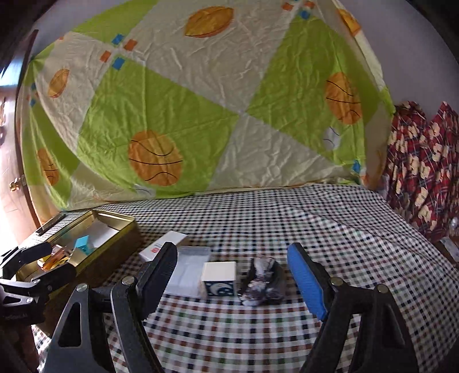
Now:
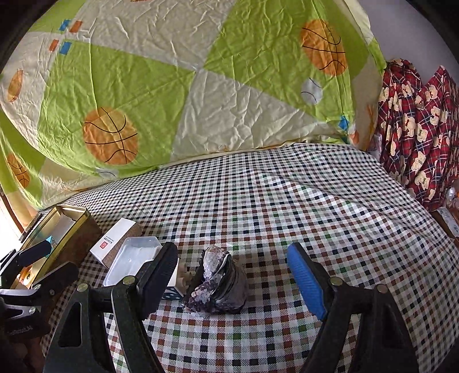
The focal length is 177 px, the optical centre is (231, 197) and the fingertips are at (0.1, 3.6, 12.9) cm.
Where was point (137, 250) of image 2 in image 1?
[191, 256]
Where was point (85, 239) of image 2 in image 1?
[128, 245]
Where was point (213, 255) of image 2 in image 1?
[262, 260]
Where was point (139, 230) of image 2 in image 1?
[187, 242]
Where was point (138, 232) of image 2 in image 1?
[188, 243]
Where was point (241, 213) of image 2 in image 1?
[275, 236]
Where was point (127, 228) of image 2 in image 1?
[180, 239]
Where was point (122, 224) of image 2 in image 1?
[173, 235]
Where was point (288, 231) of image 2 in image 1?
[311, 250]
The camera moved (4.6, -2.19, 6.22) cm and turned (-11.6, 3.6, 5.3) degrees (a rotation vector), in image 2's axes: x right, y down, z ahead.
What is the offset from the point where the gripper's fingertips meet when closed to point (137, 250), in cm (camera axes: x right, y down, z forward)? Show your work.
Same point in image 1: (191, 256)
Lens distortion: too large to triangulate
Estimated depth ≈ 17.8 cm
Right of the camera ≈ -11.0 cm
Down from the camera ≈ 6.1 cm
Offset = (right, down, depth) - fingertips = (-11.0, 6.1, 17.8) - (0.1, 3.6, 12.9) = (-11.1, 2.5, 4.9) cm
If I closed now, would that point be between the fingertips? no
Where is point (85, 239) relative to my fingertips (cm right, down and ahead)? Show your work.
Same point in image 1: (128, 245)
Lens distortion: too large to triangulate
Estimated depth ≈ 20.6 cm
Right of the camera ≈ -23.6 cm
Down from the camera ≈ 6.8 cm
Offset = (right, down, depth) - fingertips = (-23.6, 6.8, 20.6) - (0.1, 3.6, 12.9) = (-23.7, 3.2, 7.7) cm
If I closed now, would that point be between the fingertips? no
